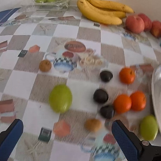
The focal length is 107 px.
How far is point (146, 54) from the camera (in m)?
0.249
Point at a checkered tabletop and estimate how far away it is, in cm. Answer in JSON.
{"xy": [82, 39], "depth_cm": 26.4}
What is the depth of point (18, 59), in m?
0.243
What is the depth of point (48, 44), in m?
0.259
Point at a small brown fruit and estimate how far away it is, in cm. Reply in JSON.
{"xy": [93, 124], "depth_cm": 16.2}
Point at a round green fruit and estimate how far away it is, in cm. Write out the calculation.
Position in the image: (60, 98)
Opposite edges: (60, 84), (60, 113)
Apparent span = 113 - 84 = 29 px
Real span ≈ 4.9 cm
Depth = focal length × real span / apparent span = 107 × 4.9 / 29 = 18.1 cm
